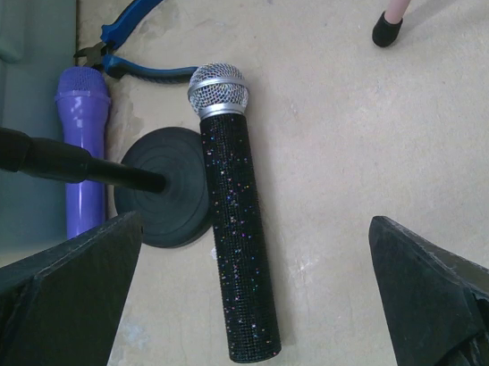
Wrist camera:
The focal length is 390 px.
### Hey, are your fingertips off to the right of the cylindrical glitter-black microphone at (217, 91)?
yep

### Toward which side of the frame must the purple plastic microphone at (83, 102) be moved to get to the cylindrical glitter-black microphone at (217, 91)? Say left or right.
right

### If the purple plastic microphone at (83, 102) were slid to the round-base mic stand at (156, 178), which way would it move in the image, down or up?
down

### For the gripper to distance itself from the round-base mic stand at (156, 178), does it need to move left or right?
right

